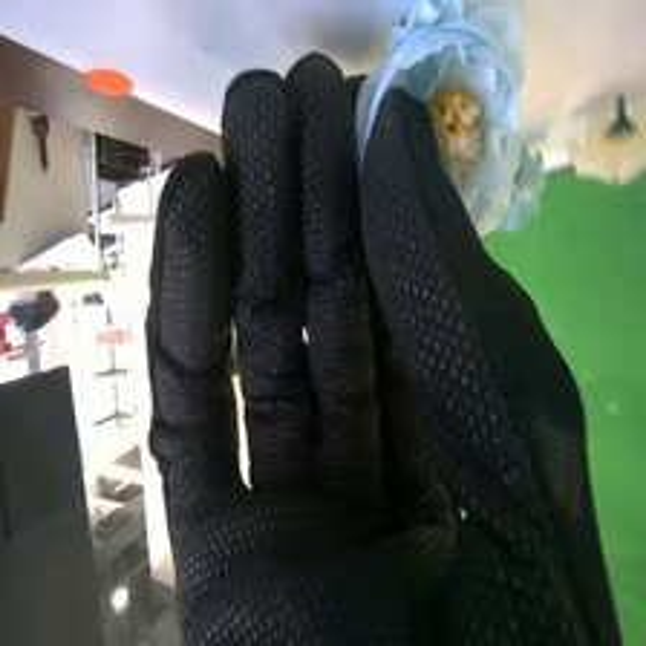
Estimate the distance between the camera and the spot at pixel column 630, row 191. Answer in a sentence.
That's 99.5 cm.
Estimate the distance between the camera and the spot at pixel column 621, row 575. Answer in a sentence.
That's 107.1 cm.
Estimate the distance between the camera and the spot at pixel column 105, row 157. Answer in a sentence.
That's 175.6 cm.
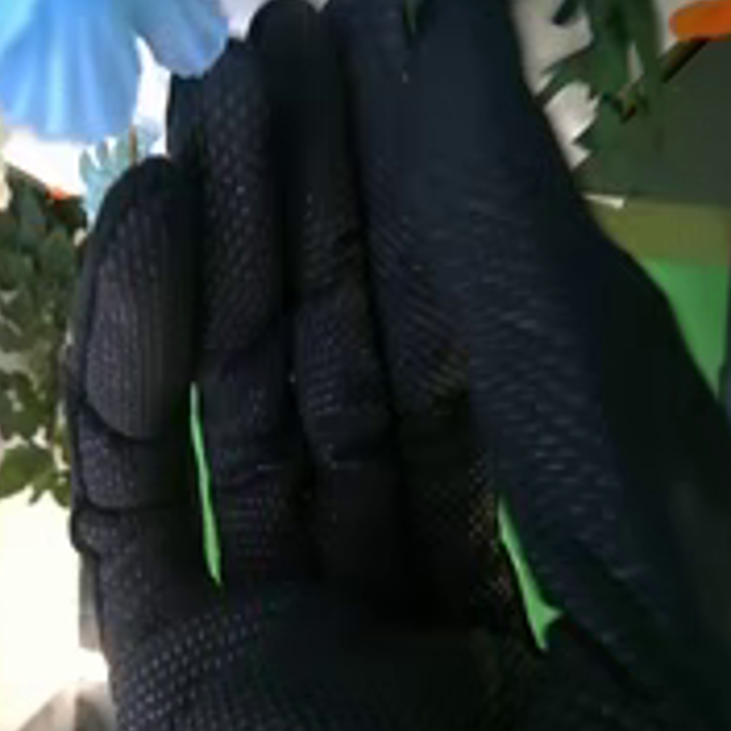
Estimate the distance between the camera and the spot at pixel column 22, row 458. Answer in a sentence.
That's 255.7 cm.
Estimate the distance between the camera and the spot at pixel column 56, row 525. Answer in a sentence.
That's 298.7 cm.
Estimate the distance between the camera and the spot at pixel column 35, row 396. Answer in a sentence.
That's 255.7 cm.
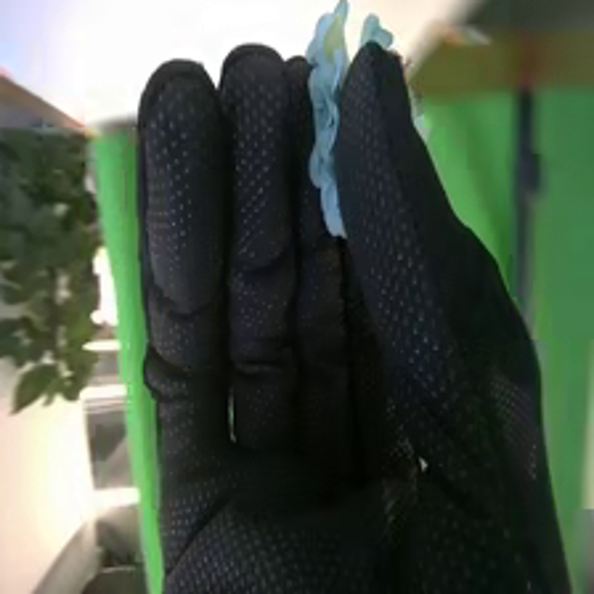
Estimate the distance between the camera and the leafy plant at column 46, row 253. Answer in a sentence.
That's 228.3 cm.
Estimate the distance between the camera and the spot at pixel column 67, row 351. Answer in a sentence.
That's 249.9 cm.
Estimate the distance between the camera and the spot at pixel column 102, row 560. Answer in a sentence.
That's 318.2 cm.
